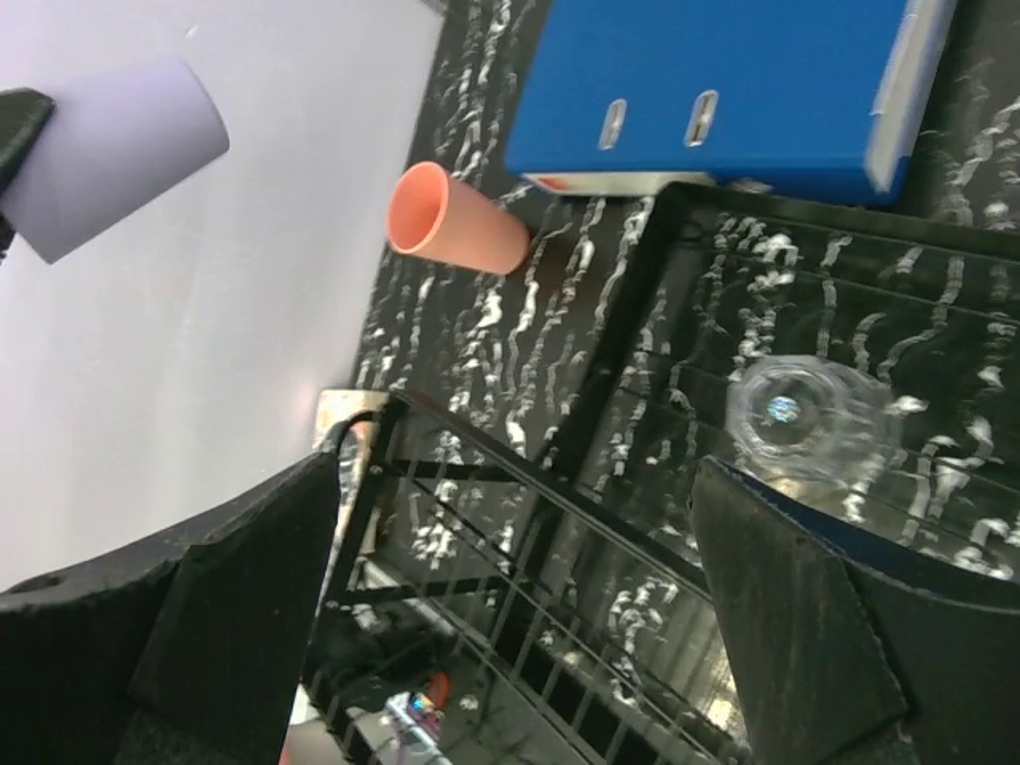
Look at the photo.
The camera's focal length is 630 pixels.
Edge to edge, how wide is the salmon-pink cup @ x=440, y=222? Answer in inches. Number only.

3.0

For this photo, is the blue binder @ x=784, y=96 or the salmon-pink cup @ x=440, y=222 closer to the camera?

blue binder

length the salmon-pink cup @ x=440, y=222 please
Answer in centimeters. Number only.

14.3

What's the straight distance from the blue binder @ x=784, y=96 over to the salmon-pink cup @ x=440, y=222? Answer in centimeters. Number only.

28.8

